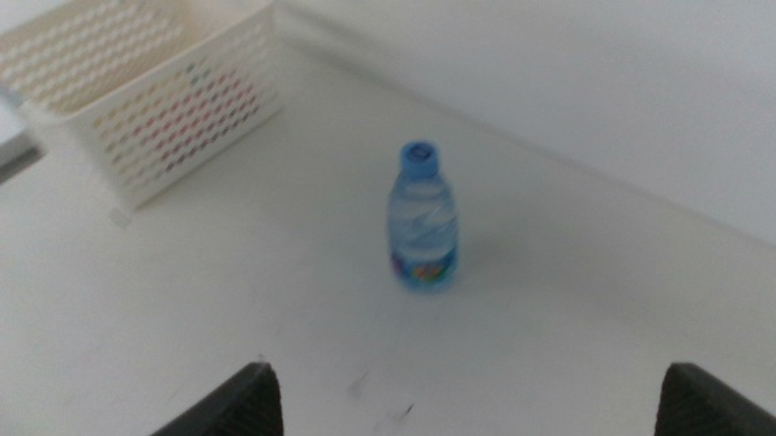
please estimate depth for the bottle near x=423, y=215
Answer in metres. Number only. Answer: 0.504
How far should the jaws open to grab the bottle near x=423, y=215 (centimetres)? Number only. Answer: 5.8
